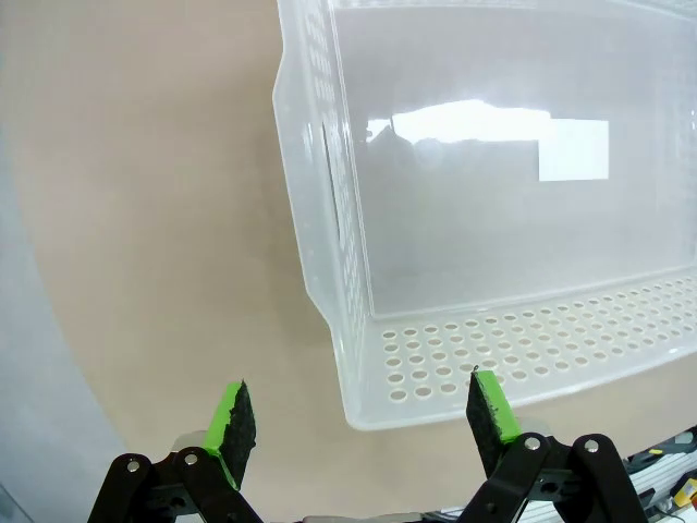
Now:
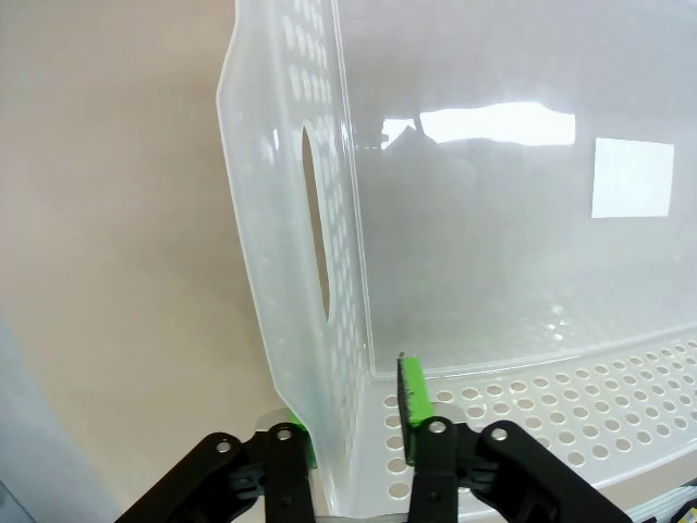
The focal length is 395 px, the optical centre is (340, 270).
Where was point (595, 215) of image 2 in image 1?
[541, 179]
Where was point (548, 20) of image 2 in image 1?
[490, 33]
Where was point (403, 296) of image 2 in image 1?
[393, 253]
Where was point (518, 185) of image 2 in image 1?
[475, 162]
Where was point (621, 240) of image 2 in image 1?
[567, 200]
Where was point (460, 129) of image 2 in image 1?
[426, 123]
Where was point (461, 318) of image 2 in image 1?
[440, 269]
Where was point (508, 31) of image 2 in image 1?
[458, 45]
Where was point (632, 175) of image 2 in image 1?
[571, 147]
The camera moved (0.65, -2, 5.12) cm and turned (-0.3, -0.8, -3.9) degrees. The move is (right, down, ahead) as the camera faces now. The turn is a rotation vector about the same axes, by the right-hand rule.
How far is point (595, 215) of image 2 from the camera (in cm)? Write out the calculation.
Match in image 1: (541, 179)
Lens distortion: too large to triangulate
Depth by eye: about 15.9 cm
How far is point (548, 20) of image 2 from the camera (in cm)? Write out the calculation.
Match in image 1: (490, 33)
Lens distortion: too large to triangulate
Depth by eye: about 12.5 cm
